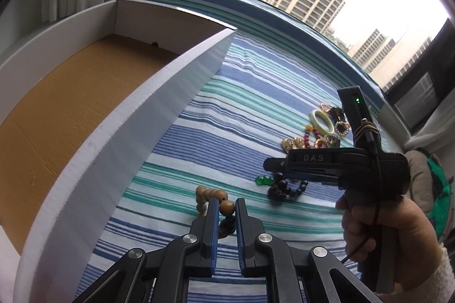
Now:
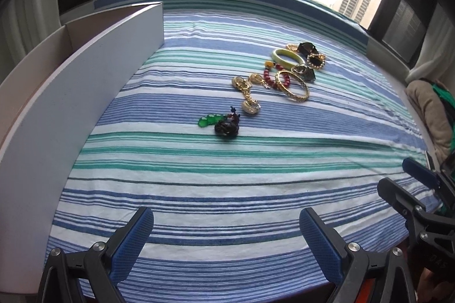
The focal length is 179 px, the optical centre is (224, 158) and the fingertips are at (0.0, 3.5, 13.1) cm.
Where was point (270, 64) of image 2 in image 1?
[310, 128]
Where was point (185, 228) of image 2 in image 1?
[240, 271]
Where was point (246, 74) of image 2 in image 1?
[292, 135]
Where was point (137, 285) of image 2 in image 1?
out of view
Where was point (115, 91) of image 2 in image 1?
[175, 116]
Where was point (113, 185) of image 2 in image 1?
[180, 229]
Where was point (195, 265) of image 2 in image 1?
[243, 298]
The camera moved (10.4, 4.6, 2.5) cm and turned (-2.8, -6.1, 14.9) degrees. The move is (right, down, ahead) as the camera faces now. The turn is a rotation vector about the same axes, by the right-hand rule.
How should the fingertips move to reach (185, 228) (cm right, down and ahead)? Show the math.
In image 1: (240, 271)
Lens distortion: too large to triangulate
Depth by eye ≈ 14.9 cm
Right of the camera ≈ -3.5 cm
Down from the camera ≈ 6.3 cm
From the fingertips = (right, down, depth) - fingertips = (-3.5, 6.3, 14.9) - (0.0, 3.5, 13.1) = (-3.5, 2.8, 1.8) cm
Between the fingers? no
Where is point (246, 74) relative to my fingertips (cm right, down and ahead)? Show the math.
In image 1: (292, 135)
Lens distortion: small
Corrected for the turn = (292, 135) rotated by (2.8, 6.1, -14.9) degrees = (305, 105)
Shift in x = 305 - 246 = 59 px
Pixels from centre = 305 - 224 = 81 px
Depth = (focal length * move right - pixels from centre * move ahead) / shift = (179 * 10.4 - 81 * 2.5) / 59 = (1861.6 - 202.5) / 59 = 1659.1 / 59 = 28.1 cm
Right of the camera ≈ 3.8 cm
Down from the camera ≈ -14.3 cm
From the fingertips = (right, down, depth) - fingertips = (3.8, -14.3, 28.1) - (0.0, 3.5, 13.1) = (3.8, -17.8, 15.0) cm
Between the fingers? no
